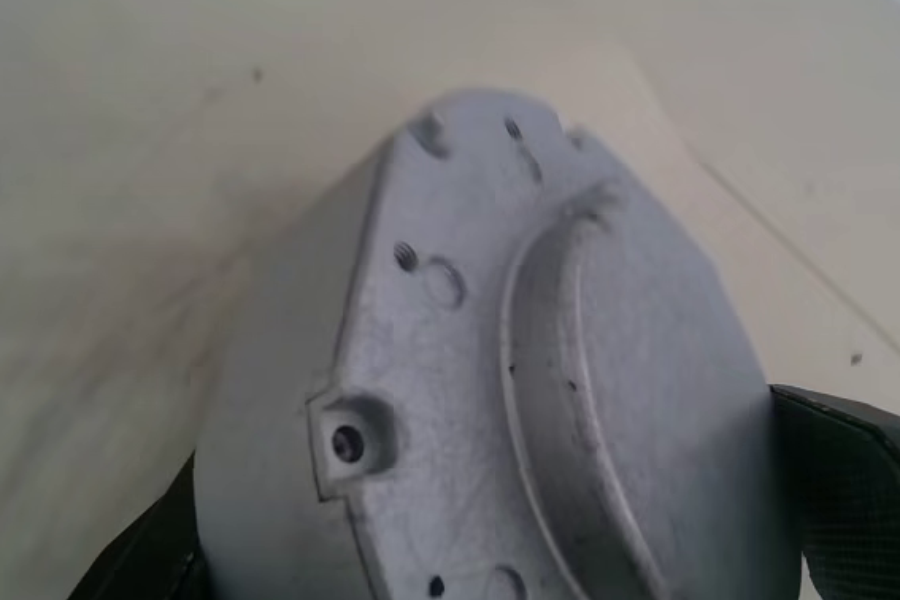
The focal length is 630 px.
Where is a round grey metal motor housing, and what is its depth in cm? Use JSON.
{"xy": [489, 499], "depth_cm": 6.0}
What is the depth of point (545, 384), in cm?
6.4
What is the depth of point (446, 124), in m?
0.075
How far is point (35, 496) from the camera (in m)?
0.084
